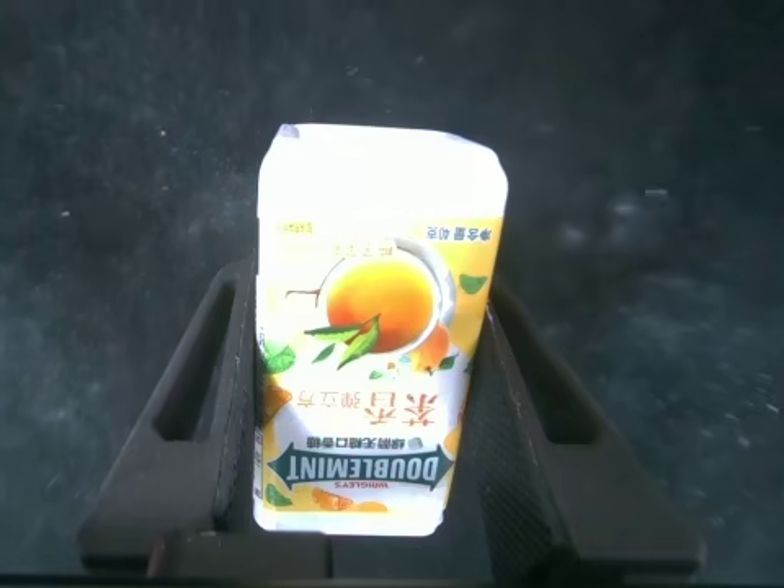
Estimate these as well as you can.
Prompt: What's the minimum gripper opening that fits around the juice carton at pixel (381, 198)? Measure in meters. Reply in plain English.
Response: Best guess: 0.04 metres.

Prompt: I'd like the real length of the juice carton at pixel (381, 198), please. Measure in meters. Reply in plain English.
Response: around 0.08 metres

